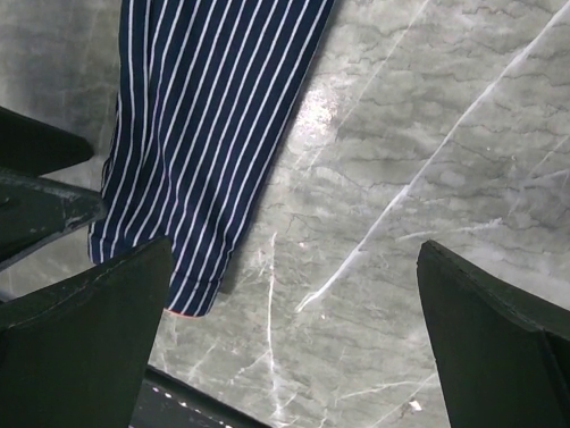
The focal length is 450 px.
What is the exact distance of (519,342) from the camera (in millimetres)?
76

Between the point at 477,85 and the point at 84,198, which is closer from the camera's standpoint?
the point at 477,85

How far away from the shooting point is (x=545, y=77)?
0.155 metres

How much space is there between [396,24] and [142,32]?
4.60 inches

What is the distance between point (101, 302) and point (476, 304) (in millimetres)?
84

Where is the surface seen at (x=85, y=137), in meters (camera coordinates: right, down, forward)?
(-0.118, -0.045, 0.268)

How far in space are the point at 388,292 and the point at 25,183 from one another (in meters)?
0.171

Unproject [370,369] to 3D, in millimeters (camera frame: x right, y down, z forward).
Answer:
(47, 85, 247)

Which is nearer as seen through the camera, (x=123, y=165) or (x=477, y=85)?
(x=477, y=85)

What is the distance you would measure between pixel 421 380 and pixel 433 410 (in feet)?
0.066

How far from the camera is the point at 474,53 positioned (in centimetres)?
16.2

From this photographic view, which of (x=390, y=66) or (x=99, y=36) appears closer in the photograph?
(x=390, y=66)

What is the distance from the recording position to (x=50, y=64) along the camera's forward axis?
0.837 ft

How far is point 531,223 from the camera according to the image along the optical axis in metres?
0.178

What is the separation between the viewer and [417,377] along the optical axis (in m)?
0.236

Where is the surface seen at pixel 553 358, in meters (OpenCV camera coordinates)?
(0.040, 0.022, 0.066)

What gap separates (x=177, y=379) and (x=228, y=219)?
0.506ft

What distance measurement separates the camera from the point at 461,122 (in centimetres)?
17.4

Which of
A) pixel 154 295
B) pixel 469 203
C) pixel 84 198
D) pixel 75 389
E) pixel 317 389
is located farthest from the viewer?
pixel 317 389

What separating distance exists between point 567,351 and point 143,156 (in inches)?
8.60

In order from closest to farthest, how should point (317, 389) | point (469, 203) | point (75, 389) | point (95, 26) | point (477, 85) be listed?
point (75, 389)
point (477, 85)
point (469, 203)
point (95, 26)
point (317, 389)

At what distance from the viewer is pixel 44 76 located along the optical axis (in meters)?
0.261

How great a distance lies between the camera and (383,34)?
173mm
